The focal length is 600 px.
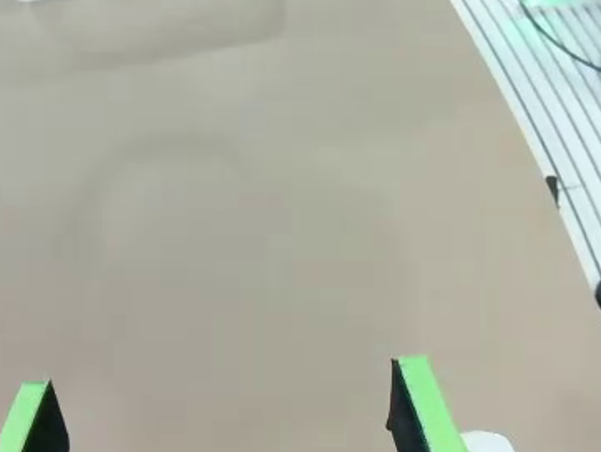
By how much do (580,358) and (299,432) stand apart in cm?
23.6

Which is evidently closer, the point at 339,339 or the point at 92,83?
the point at 339,339

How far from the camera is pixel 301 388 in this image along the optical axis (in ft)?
1.443

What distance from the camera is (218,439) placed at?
41.9 cm

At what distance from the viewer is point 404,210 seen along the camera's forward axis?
0.513m

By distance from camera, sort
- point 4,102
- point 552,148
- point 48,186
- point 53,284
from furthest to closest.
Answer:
point 552,148
point 4,102
point 48,186
point 53,284

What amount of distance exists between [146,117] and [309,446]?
1.091 feet

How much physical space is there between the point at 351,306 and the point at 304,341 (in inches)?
1.83

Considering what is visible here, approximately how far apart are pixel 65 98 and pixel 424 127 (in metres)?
0.352

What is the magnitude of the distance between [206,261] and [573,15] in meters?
0.702

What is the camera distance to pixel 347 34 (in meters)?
0.610

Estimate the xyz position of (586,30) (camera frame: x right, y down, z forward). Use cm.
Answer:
(44.3, -28.9, 81.7)

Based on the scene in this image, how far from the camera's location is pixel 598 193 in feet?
2.251

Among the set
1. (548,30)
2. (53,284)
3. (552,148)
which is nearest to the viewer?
(53,284)

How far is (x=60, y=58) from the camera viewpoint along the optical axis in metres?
0.589

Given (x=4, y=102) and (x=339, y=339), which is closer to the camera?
(x=339, y=339)

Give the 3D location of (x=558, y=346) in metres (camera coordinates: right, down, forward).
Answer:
(0.213, 0.097, 0.458)

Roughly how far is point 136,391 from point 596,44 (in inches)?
31.04

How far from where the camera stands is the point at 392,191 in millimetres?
522

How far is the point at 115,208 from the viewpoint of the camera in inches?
19.93

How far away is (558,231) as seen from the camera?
507 millimetres

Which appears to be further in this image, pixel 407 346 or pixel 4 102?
pixel 4 102

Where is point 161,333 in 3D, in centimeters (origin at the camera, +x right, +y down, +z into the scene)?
(-10.7, 8.4, 45.6)
